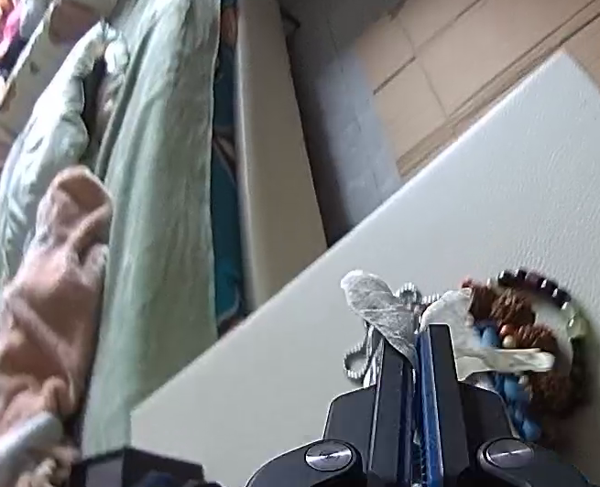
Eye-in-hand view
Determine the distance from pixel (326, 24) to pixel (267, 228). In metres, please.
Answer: roughly 0.886 m
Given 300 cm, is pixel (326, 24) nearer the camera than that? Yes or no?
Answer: yes
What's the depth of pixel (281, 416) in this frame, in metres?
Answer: roughly 0.316 m
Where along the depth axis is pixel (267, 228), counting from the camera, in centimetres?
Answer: roughly 81.5 cm
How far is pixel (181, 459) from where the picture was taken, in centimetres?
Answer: roughly 38.1 cm
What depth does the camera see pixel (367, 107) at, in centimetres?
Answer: roughly 116.5 cm
